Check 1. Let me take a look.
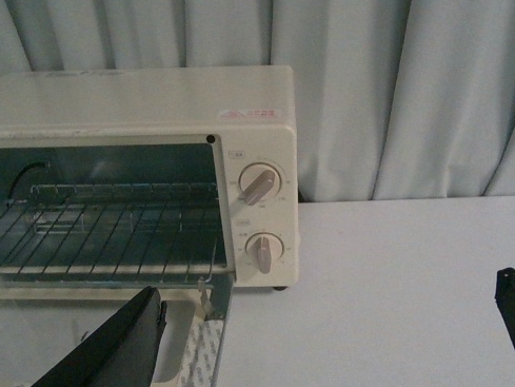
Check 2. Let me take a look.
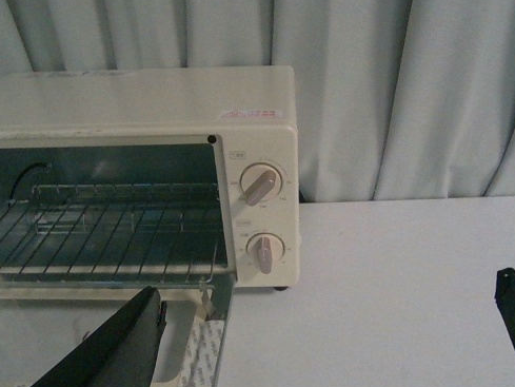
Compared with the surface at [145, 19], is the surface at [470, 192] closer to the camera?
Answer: Nope.
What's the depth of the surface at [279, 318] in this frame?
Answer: Approximately 0.428 meters.
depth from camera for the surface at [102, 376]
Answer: Approximately 0.075 meters.
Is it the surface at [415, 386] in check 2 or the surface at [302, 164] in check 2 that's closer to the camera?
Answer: The surface at [415, 386] in check 2.
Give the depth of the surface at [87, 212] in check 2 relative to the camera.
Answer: Approximately 0.526 meters.
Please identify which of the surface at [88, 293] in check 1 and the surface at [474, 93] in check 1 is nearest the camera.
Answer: The surface at [88, 293] in check 1.
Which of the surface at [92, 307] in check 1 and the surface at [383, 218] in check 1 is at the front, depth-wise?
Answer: The surface at [92, 307] in check 1.
